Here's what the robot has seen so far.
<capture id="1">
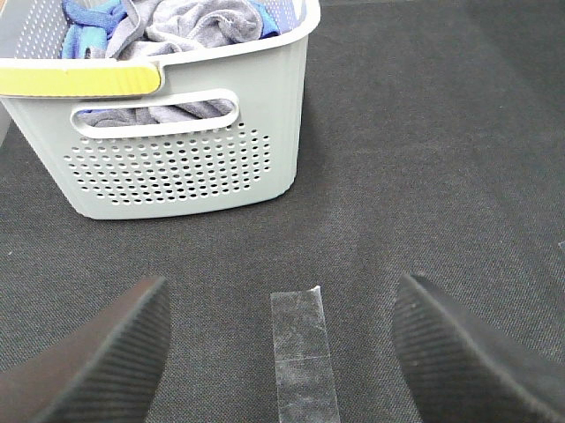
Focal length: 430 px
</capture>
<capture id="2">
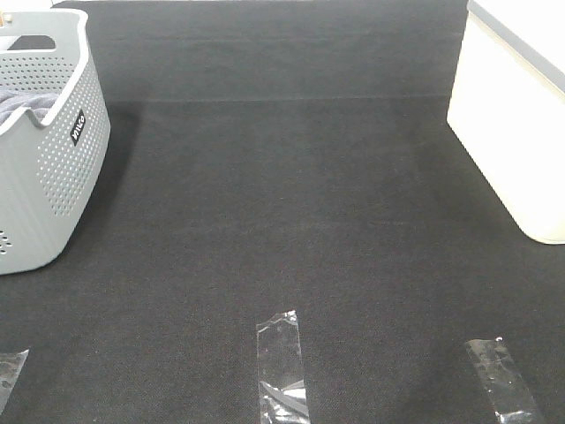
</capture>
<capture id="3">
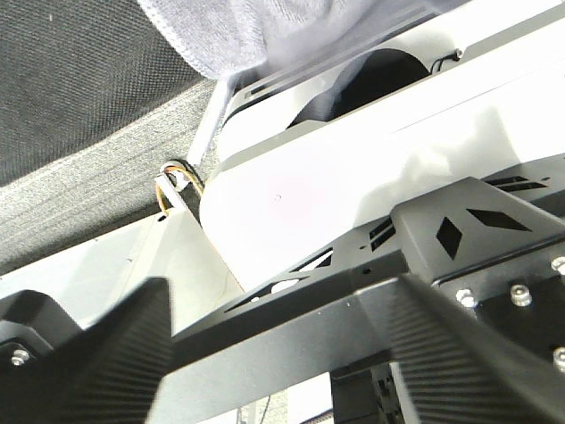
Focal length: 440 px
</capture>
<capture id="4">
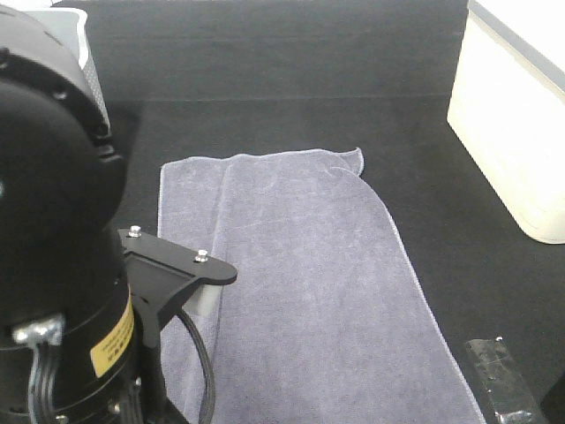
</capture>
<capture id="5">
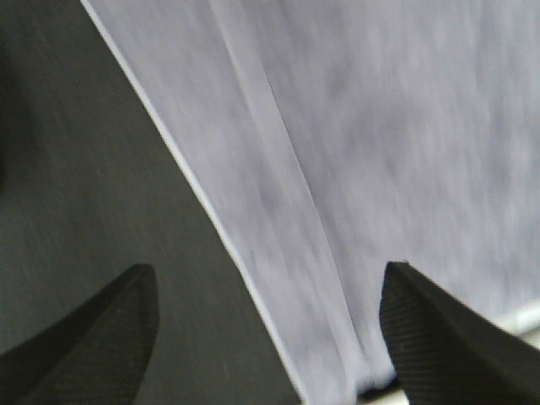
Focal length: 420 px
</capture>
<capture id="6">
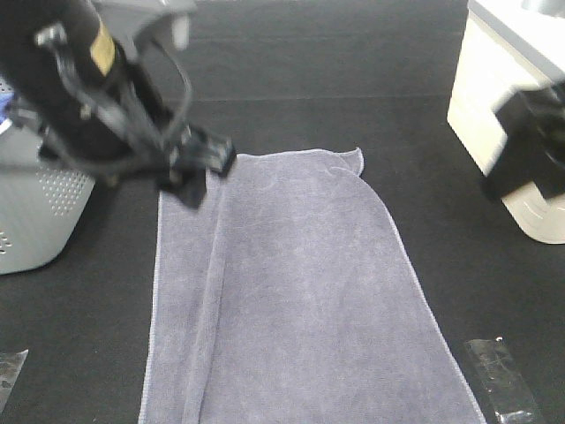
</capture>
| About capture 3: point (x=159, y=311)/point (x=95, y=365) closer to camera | point (x=95, y=365) |
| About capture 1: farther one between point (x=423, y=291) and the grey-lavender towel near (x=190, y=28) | the grey-lavender towel near (x=190, y=28) |
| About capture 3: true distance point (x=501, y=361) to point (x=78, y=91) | 21.2 cm |
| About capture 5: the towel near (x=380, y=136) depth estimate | 29.4 cm |
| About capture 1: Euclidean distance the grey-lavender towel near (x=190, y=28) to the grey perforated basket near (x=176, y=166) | 21.4 cm |
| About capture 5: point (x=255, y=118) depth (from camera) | 29.8 cm |
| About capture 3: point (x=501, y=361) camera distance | 7.9 cm |
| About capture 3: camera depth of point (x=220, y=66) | 20.4 cm |
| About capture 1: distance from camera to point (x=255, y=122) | 35.2 cm |
